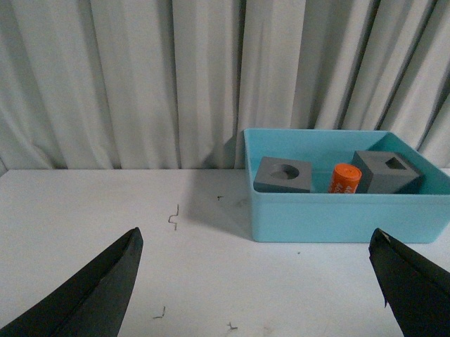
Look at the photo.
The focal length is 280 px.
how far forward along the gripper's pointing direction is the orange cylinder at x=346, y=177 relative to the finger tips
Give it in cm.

30.2

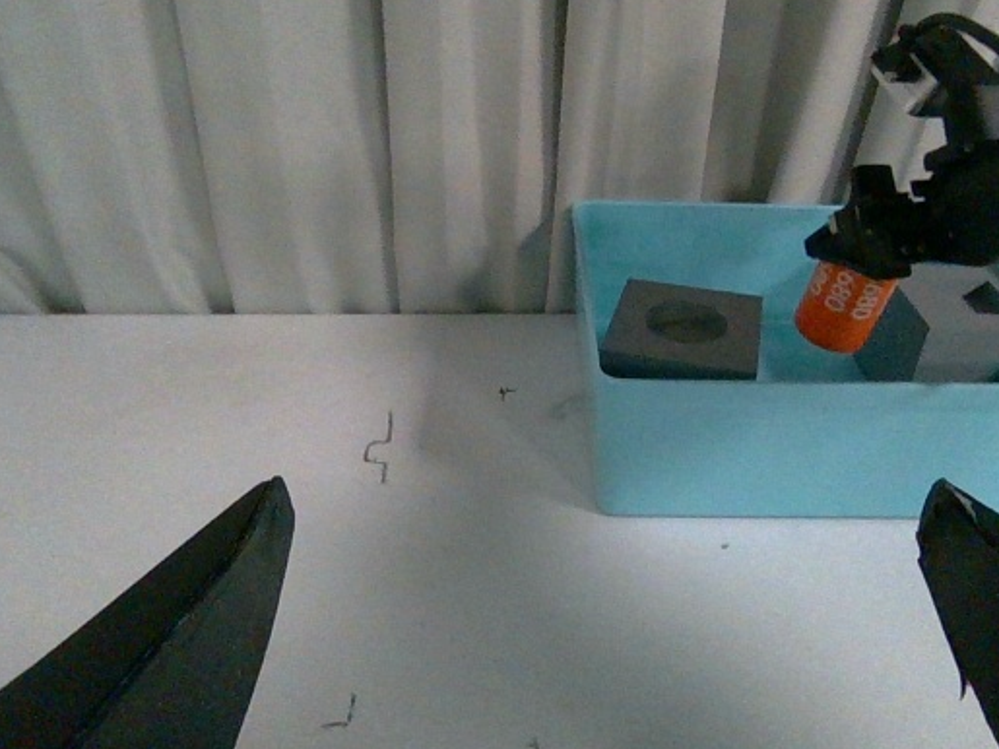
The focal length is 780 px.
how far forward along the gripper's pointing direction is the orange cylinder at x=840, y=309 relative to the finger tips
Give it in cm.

29.4

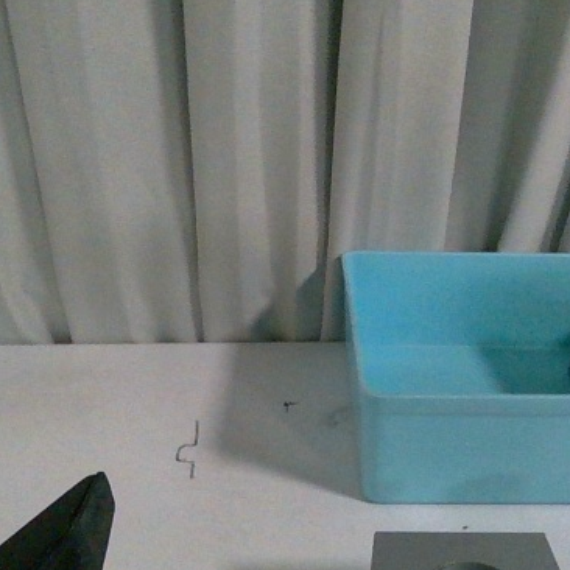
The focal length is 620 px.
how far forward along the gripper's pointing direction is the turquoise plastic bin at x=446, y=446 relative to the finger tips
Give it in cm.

24.9

